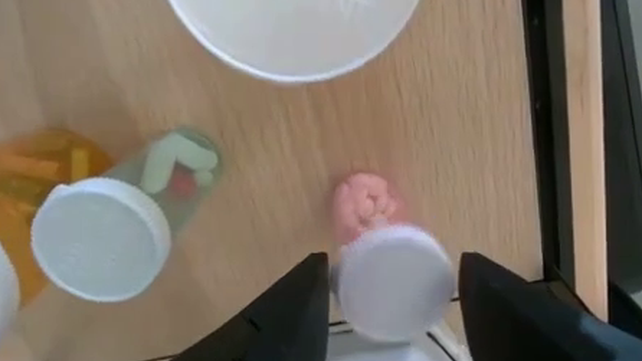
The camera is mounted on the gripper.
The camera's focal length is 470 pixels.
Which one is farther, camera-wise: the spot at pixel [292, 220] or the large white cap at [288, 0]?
the spot at pixel [292, 220]
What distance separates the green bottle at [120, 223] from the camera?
0.11 m
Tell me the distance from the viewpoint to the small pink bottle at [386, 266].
0.10 m
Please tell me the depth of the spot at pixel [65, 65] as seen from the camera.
0.16 m
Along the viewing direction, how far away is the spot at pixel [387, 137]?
0.16 m
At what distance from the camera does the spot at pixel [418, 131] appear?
0.16 m
